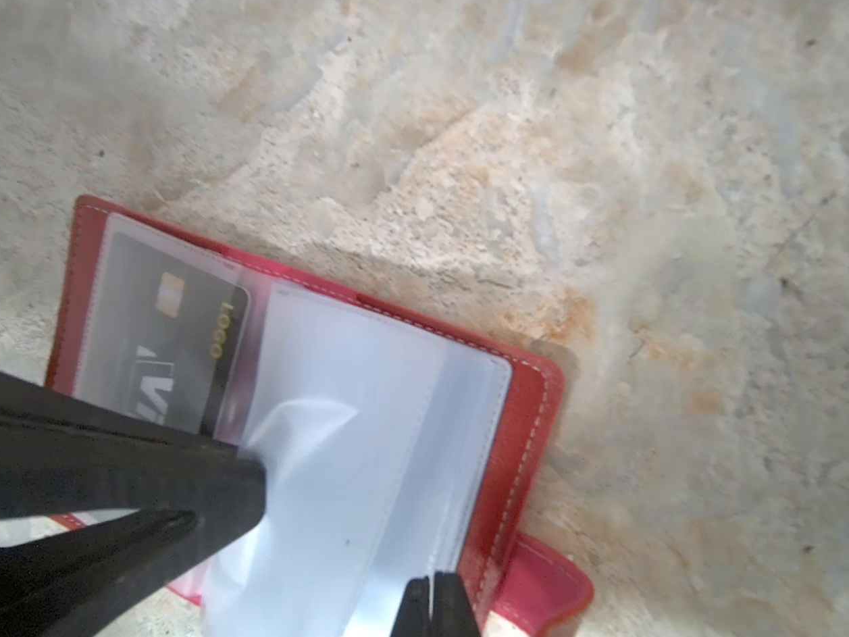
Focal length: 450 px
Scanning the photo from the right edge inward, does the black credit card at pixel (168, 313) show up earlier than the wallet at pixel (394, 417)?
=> no
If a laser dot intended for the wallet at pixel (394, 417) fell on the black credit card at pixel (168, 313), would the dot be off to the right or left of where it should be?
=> left
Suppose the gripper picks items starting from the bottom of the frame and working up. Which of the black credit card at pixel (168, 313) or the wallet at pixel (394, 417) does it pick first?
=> the wallet
